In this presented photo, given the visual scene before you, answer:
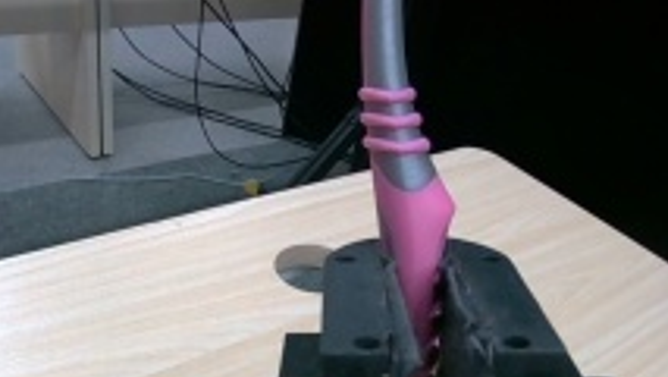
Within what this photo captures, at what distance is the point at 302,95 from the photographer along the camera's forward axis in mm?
1664

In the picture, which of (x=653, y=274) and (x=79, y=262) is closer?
(x=79, y=262)

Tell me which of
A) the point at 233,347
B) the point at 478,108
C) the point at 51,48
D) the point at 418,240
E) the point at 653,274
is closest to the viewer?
the point at 418,240

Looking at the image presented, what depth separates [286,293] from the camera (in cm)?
40.4

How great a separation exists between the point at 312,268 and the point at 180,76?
1747 mm

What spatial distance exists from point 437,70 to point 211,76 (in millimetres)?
988

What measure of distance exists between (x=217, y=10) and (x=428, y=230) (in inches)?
65.72

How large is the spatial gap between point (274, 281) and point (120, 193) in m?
1.302

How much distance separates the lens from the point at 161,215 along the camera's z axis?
156.9cm

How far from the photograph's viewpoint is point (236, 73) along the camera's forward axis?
211.8cm

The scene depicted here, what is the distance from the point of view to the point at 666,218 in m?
0.949

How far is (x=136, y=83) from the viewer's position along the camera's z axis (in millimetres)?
2026

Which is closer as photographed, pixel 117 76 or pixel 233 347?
pixel 233 347

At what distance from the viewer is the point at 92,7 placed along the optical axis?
149.5 centimetres

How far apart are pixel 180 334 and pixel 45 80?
1650mm

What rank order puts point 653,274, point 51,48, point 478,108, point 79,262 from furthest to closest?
point 51,48 > point 478,108 > point 653,274 > point 79,262

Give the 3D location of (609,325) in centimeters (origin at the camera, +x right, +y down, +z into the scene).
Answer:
(17.8, 8.8, 42.5)

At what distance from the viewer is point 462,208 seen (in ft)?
1.702

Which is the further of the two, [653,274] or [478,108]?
[478,108]

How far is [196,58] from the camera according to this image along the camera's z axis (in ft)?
6.995

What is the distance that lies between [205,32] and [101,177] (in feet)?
2.123

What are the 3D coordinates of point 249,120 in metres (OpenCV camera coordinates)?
(-0.242, -0.190, 1.986)

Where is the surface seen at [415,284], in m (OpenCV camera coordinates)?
(0.013, 0.015, 0.104)
